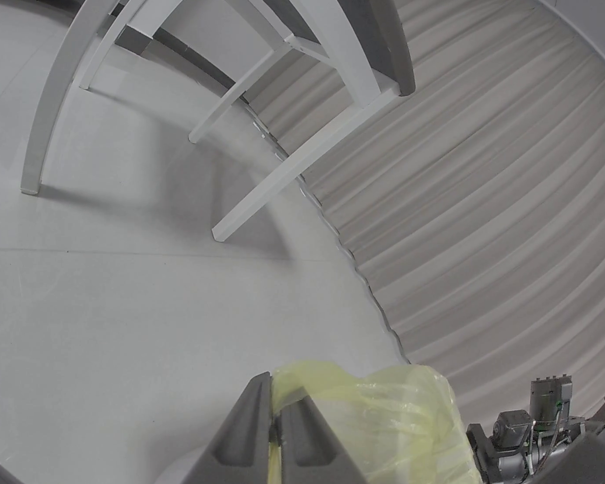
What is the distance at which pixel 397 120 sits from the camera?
1325 mm

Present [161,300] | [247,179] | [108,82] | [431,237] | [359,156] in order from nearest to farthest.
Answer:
[161,300], [108,82], [247,179], [431,237], [359,156]

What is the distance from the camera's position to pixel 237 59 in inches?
62.27

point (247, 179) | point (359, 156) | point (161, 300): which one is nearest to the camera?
point (161, 300)

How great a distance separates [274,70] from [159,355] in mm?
2272

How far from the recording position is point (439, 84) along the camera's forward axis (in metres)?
1.243

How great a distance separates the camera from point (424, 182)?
1254 mm

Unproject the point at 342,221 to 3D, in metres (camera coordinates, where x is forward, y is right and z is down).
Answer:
(1.476, 0.257, -0.132)

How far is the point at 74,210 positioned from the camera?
0.207 m

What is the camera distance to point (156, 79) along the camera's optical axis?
663 mm

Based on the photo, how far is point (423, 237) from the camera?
48.59 inches

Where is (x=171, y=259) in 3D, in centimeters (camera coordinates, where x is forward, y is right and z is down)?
(31.3, -20.1, 2.5)

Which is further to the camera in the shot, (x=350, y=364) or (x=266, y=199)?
(x=350, y=364)

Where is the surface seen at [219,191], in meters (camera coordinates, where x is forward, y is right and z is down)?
(0.567, -0.214, -0.137)

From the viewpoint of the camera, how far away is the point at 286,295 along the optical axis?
1.780 ft

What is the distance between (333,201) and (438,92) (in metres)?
1.020

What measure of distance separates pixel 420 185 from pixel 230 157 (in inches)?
41.89

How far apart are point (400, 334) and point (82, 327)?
1424 millimetres

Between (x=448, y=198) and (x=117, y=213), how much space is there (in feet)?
4.786

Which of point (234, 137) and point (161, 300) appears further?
point (234, 137)

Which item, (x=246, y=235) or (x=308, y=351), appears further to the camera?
(x=246, y=235)

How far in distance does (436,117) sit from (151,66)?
62.78 inches

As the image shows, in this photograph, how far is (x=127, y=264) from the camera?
24.2cm
